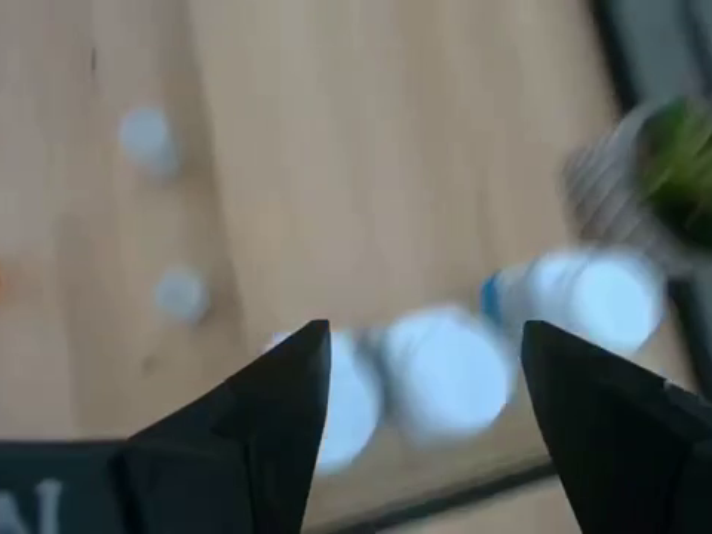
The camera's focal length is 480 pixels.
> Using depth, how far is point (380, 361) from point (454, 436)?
~37 mm.
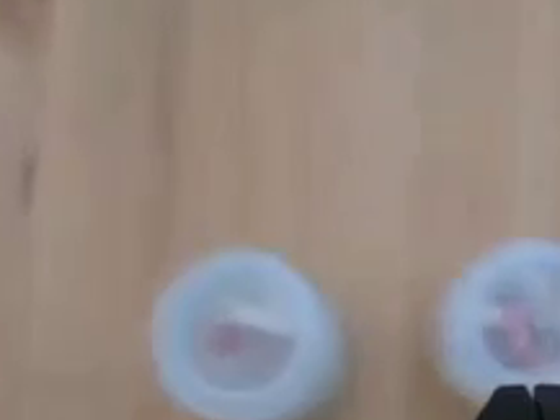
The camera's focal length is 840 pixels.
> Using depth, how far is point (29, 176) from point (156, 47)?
~76 mm.
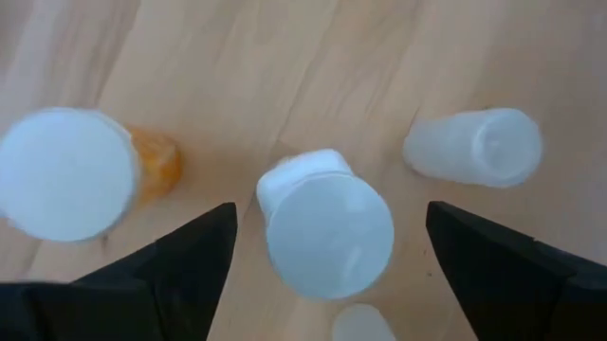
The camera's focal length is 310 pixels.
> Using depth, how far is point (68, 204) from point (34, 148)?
~21 mm.
